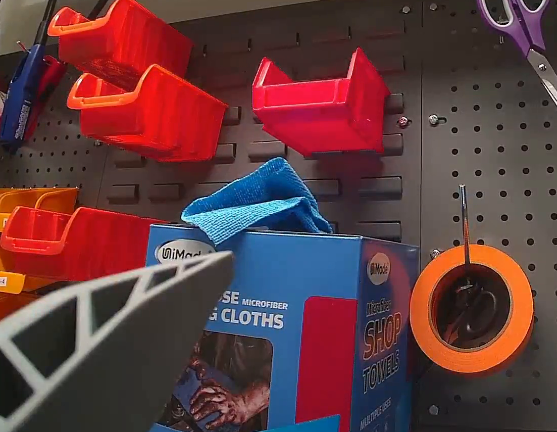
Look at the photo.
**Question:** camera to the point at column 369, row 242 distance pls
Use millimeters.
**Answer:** About 354 millimeters

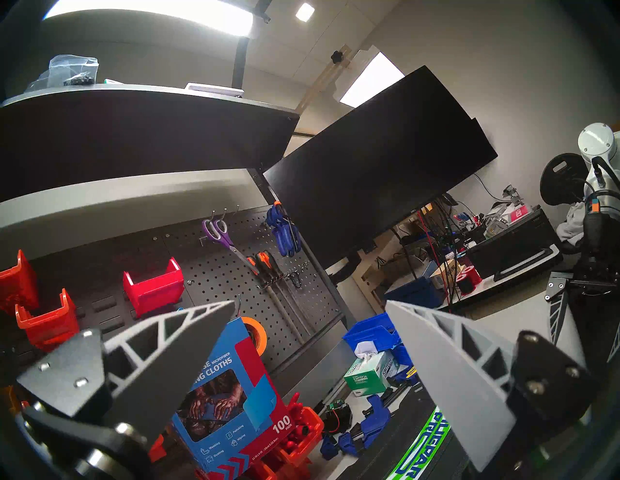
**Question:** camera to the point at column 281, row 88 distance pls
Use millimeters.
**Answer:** About 1936 millimeters

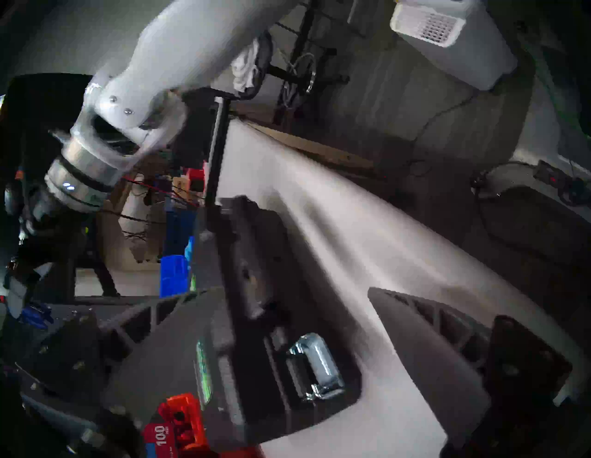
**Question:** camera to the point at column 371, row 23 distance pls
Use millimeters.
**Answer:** About 1313 millimeters

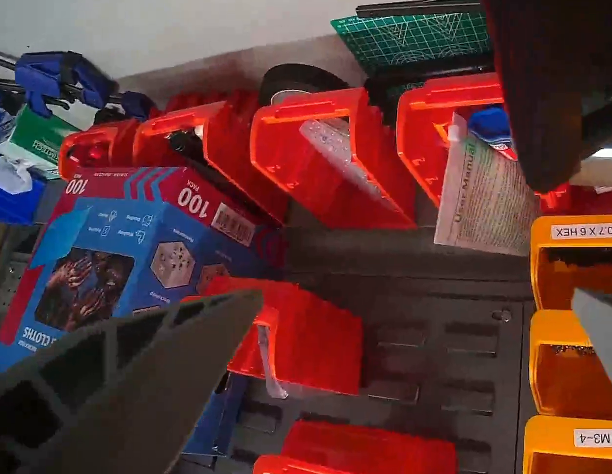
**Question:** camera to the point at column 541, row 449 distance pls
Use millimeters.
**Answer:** About 312 millimeters

